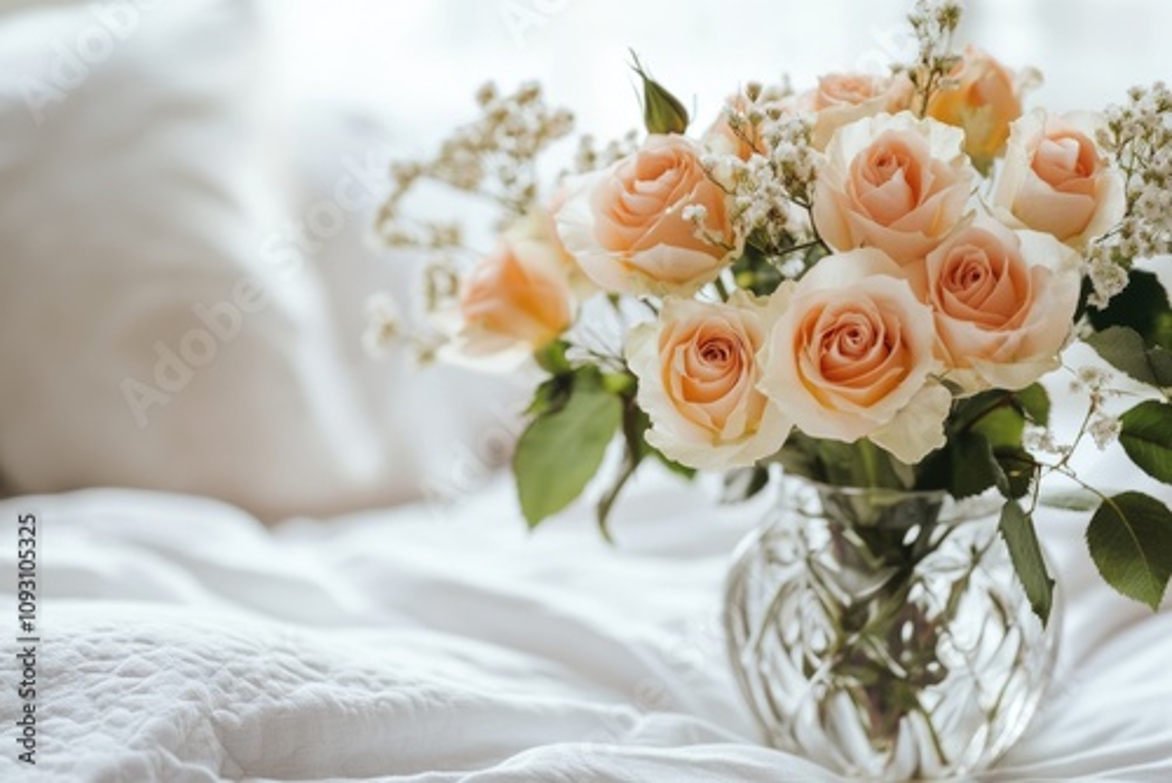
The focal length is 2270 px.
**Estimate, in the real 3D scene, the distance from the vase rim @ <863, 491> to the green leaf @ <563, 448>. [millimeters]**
121 mm

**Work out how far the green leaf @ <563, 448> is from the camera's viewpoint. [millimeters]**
872 mm

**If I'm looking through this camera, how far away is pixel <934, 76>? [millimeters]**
766 mm

